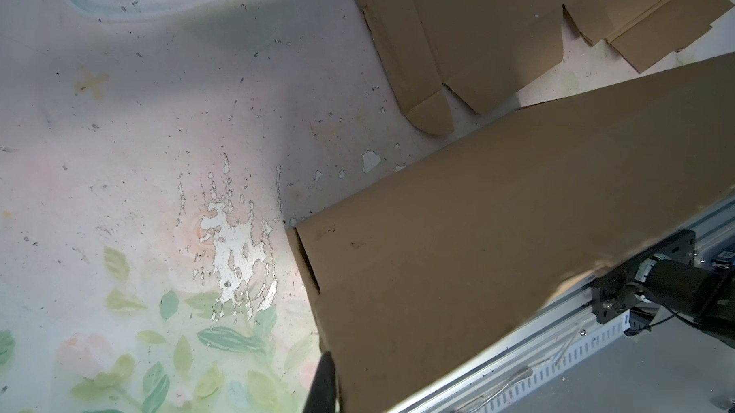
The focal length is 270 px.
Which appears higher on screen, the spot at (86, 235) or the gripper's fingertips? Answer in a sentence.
The spot at (86, 235) is higher in the picture.

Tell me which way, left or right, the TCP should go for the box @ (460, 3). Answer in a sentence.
The lateral correction needed for the box @ (460, 3) is to the right.

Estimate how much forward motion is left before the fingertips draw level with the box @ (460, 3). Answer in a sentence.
The box @ (460, 3) lies ahead of the gripper tips, along the gripper axis, by 25.5 cm.

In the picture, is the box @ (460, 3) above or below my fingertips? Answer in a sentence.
The box @ (460, 3) appears above the fingertips in the picture.

